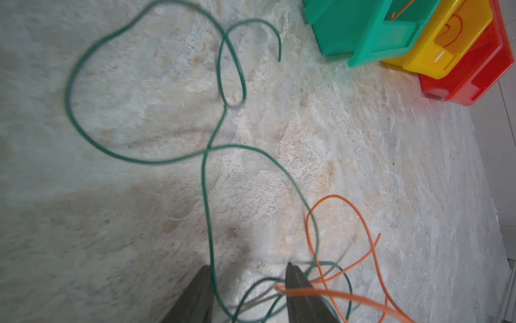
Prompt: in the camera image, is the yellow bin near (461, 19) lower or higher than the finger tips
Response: higher

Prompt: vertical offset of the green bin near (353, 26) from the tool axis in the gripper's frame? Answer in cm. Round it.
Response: 12 cm up

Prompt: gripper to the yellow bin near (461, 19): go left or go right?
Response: right

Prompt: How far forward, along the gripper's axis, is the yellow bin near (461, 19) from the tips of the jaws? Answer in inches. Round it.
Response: about 9 in

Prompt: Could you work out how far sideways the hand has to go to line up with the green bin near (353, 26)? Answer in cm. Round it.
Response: 8 cm to the right

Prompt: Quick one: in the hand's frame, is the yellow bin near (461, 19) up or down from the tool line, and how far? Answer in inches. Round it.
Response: 6 in up

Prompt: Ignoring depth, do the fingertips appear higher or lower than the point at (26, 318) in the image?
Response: higher

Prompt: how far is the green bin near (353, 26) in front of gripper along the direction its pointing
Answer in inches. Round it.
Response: about 4 in

